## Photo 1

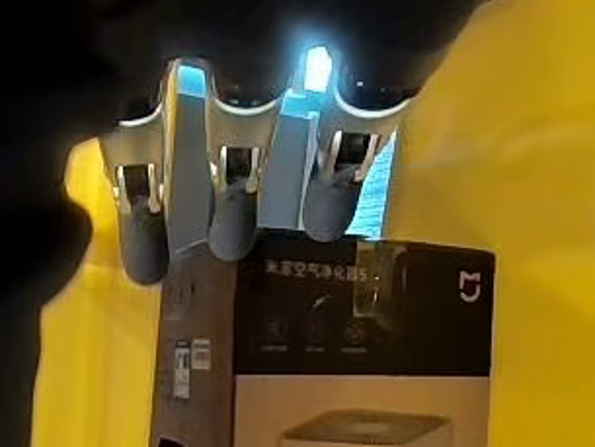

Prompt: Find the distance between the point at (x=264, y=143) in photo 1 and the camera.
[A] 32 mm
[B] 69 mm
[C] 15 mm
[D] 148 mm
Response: D

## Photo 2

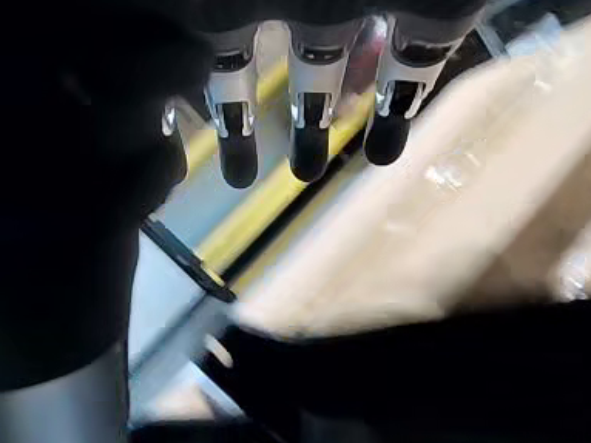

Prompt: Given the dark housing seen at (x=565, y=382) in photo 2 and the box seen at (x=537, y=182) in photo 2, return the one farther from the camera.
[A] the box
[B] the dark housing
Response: A

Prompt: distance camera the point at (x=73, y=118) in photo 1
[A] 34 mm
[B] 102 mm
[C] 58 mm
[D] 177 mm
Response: C

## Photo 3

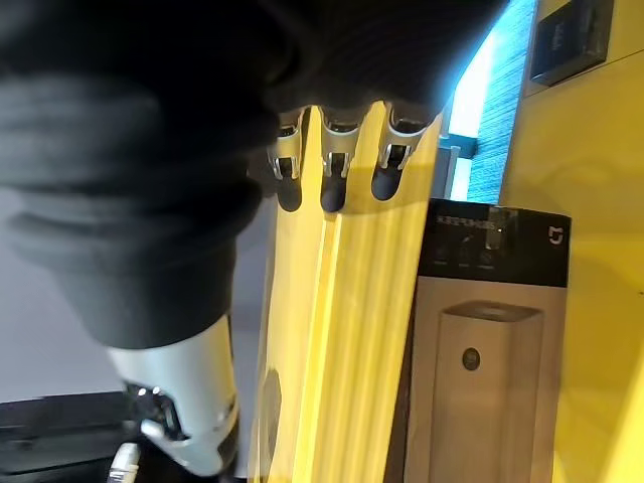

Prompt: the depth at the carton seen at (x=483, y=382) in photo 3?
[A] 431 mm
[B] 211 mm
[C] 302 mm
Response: A

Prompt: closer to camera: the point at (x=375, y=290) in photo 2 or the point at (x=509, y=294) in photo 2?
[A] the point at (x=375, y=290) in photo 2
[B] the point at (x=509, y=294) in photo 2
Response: B

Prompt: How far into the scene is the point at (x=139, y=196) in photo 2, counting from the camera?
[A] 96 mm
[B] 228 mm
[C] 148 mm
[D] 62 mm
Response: D

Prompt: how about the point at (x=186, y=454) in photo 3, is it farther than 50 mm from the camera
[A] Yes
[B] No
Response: A

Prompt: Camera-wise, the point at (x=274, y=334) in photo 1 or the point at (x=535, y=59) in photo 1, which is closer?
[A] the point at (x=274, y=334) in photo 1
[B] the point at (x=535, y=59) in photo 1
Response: A

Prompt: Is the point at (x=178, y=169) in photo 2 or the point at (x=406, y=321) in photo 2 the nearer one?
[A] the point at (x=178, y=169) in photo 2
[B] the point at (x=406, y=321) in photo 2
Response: A

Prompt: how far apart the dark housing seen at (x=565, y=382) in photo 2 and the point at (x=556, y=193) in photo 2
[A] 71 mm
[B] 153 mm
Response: A

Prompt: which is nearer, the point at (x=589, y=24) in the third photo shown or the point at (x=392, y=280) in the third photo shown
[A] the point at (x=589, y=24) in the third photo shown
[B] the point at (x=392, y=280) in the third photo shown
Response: B

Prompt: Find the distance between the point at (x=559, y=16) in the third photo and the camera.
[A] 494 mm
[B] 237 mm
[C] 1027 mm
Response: A

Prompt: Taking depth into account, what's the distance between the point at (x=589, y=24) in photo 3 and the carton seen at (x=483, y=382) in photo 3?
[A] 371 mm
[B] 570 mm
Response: B

